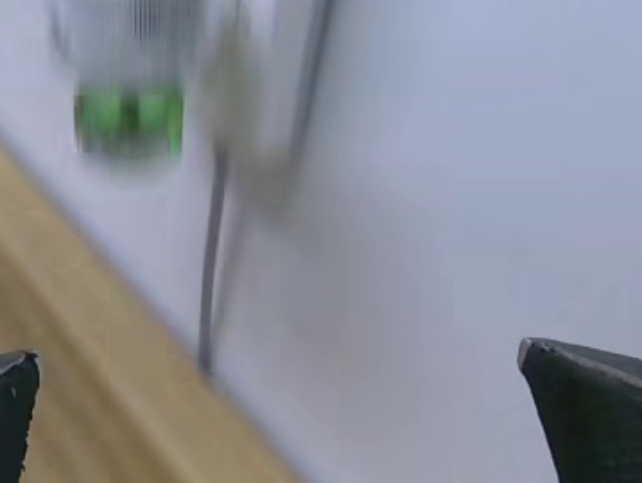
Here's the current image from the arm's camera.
I'd like to know which is nearer the camera: pixel 4,480 or pixel 246,228. Answer: The closer one is pixel 4,480.
Can you tell me which is farther away, pixel 131,300 or pixel 271,471? Answer: Probably pixel 131,300.
Depth comparison between pixel 2,460 and pixel 235,440: which is farther? Answer: Pixel 235,440 sits farther back.
Tell me how far into the scene pixel 199,352 sits, measured from the camera. Answer: 44.1cm, roughly.
Distance between pixel 131,300 and pixel 271,471 please Answer: Roughly 16.0cm in a straight line.
Roughly how far is pixel 4,480 from pixel 199,352 in the actual scene? Answer: Estimated: 36.3cm.
Tell me how far it is between pixel 2,460 and pixel 246,228. Answer: About 30.4cm apart.
